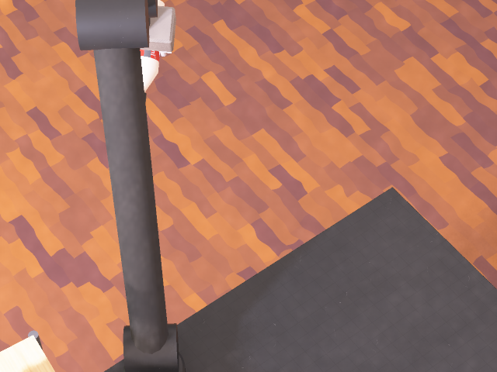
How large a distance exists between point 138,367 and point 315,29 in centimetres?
193.0

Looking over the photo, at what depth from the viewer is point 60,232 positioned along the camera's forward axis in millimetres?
3269

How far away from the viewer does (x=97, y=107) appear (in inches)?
138.40

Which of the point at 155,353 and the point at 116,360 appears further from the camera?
the point at 116,360

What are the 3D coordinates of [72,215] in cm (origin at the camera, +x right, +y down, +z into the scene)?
(-45.1, 7.7, 330.0)

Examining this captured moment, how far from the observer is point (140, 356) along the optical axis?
191.8 centimetres

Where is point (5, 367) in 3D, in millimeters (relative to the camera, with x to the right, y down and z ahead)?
(-319, 238, 1686)

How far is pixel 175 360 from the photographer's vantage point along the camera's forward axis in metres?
1.922

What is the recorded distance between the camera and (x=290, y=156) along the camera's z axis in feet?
11.176

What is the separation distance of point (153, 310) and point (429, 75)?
1.898 m

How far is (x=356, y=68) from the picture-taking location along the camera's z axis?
358.9 centimetres

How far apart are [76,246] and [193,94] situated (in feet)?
1.894

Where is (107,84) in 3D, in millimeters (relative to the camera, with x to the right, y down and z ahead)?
(-170, -122, 1548)

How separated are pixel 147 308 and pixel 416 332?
0.480 meters

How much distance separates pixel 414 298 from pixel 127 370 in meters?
0.498

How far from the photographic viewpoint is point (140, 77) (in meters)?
1.562

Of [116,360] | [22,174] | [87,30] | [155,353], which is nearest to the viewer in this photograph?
[87,30]

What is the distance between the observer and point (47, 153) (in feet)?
11.225

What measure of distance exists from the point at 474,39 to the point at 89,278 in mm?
1306

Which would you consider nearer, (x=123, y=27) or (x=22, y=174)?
(x=123, y=27)

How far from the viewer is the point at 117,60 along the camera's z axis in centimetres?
151.8

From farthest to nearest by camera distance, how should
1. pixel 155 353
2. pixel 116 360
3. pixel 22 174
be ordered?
pixel 22 174 → pixel 116 360 → pixel 155 353

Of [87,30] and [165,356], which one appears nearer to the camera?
[87,30]
